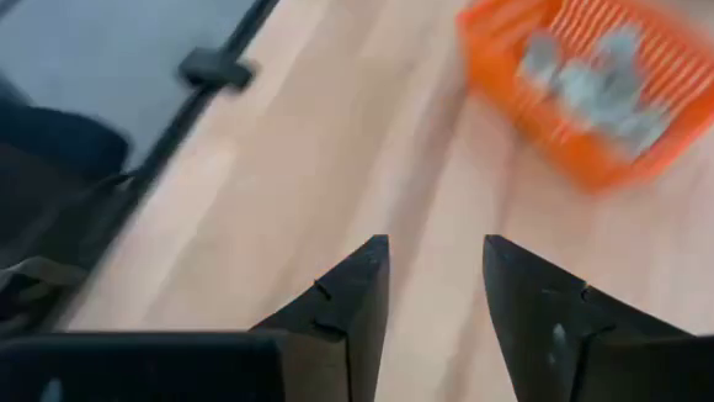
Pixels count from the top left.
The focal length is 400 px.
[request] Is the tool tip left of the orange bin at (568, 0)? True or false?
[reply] True
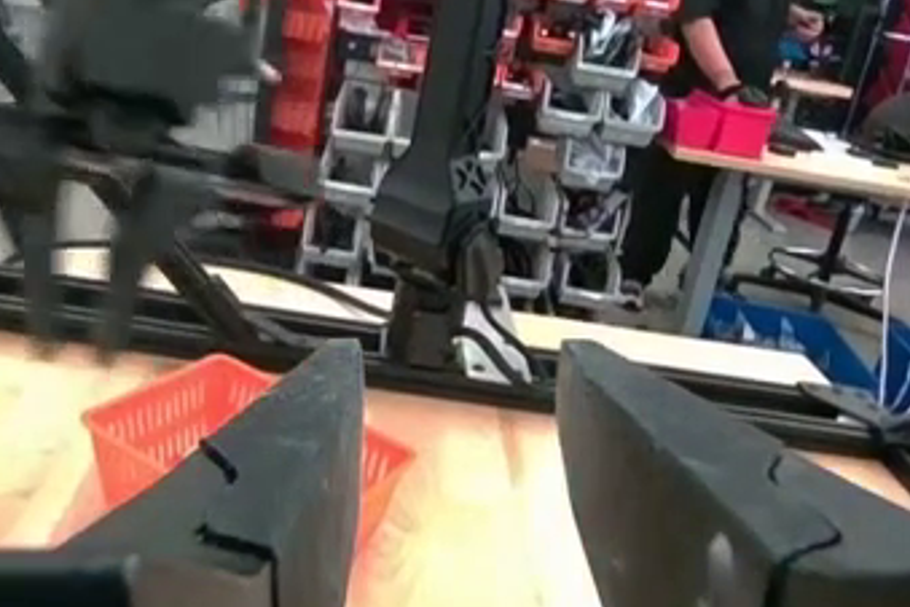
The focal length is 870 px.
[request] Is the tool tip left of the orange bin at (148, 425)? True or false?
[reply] False
